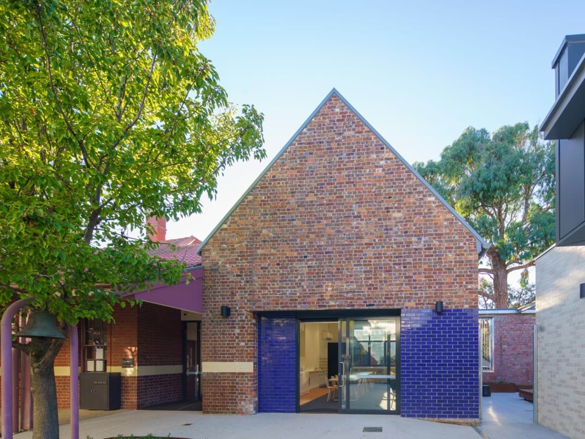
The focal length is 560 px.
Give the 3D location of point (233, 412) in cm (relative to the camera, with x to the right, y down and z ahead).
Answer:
(-136, 447, 1291)

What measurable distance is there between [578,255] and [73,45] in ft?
32.0

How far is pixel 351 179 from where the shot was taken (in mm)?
12867

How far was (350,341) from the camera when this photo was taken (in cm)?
1301

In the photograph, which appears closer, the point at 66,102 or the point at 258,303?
the point at 66,102

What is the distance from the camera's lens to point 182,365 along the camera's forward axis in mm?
16439

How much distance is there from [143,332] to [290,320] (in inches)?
161

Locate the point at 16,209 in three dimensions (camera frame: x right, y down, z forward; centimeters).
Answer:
(-335, -12, 677)

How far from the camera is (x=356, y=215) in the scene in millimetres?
12741

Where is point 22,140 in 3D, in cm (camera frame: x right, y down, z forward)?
(-407, -119, 840)

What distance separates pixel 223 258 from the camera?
1345 cm

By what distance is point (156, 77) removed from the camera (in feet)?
30.6

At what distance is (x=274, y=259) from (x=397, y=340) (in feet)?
11.0

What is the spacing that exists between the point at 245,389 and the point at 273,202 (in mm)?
4389

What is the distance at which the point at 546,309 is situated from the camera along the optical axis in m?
13.0

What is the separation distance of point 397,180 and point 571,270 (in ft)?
13.1

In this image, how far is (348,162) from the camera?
12929 mm

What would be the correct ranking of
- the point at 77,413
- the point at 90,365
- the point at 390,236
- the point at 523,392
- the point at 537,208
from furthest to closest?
the point at 537,208 → the point at 523,392 → the point at 90,365 → the point at 390,236 → the point at 77,413

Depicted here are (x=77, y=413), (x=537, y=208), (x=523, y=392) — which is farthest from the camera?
(x=537, y=208)

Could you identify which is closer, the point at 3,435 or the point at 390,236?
the point at 3,435

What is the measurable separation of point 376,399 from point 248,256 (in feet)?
14.5

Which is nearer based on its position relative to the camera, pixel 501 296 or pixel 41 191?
pixel 41 191

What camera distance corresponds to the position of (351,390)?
42.0 ft
